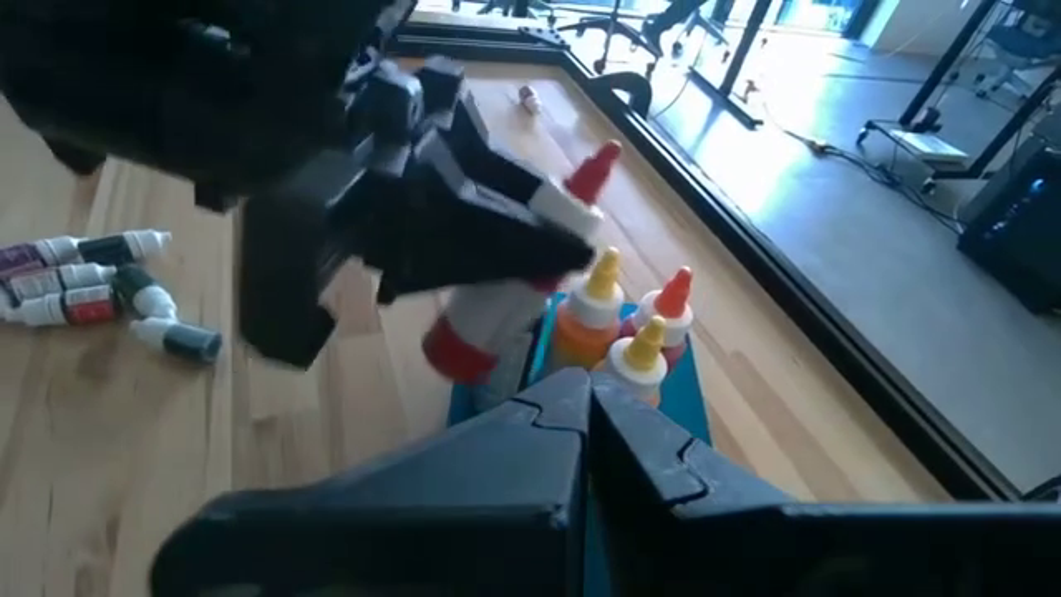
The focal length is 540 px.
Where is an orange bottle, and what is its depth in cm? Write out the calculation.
Position in the image: (587, 312)
Endpoints: (558, 305), (619, 313)
Span in pixels = √((619 - 558)² + (313 - 305)²) = 62 px
True span ≈ 3.2 cm
Depth = focal length · true span / span in pixels = 540 · 3.2 / 62 = 27.9 cm
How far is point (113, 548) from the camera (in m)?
0.24
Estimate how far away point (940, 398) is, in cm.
174.6
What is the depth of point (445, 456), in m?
0.07
